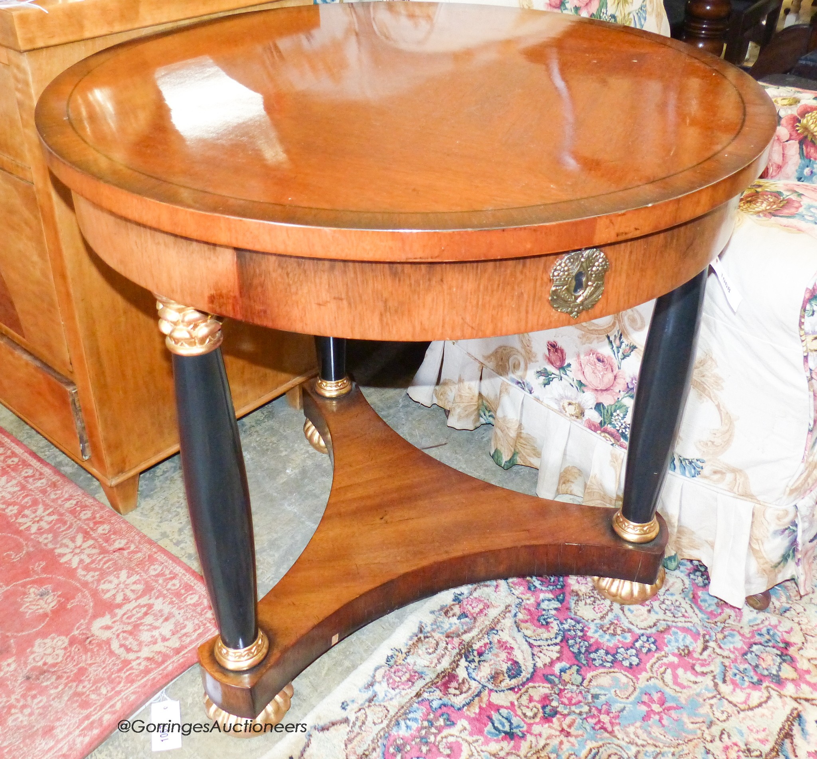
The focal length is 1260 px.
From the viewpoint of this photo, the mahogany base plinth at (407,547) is 1.78 meters away.
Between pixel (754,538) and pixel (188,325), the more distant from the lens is pixel (754,538).
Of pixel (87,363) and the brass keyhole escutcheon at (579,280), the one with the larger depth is pixel (87,363).
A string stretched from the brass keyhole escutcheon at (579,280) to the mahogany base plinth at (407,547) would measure 0.64 meters.
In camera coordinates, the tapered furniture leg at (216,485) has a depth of 1.43 meters.
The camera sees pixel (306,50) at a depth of 1.62 meters.
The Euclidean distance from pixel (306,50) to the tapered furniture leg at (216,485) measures 0.58 meters.
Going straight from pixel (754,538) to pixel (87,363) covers 0.98 meters.
